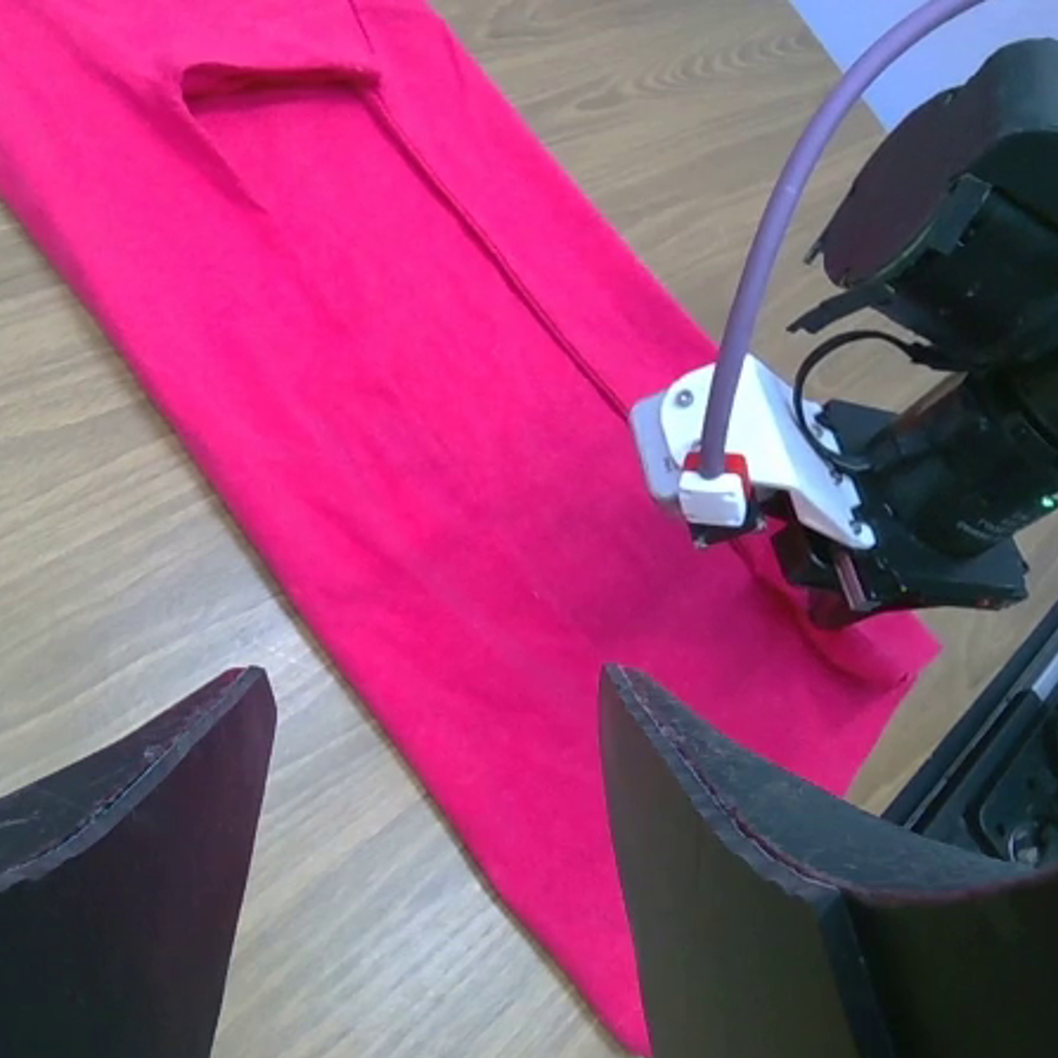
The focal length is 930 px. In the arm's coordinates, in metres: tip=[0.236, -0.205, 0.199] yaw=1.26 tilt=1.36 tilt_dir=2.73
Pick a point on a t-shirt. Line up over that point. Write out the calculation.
T-shirt: at (382, 318)
Where the gripper would land: (224, 857)
Gap right in the image ≈ 0.042 m
Gap up in the image ≈ 0.235 m
Image right, in the arm's axes = (cos(yaw), sin(yaw)) = (cos(1.26), sin(1.26)) = (0.306, 0.952)
Image up, in the arm's axes = (-sin(yaw), cos(yaw)) = (-0.952, 0.306)
Move = gap right × image right + gap up × image up = 0.042 × (0.306, 0.952) + 0.235 × (-0.952, 0.306) = (-0.211, 0.112) m
New position = tip + move = (0.236, -0.205) + (-0.211, 0.112) = (0.025, -0.093) m
Length of the move = √((-0.211)² + 0.112²) = 0.239 m
Lined up already (within 0.02 m)? 0.239 ≥ 0.02, so no
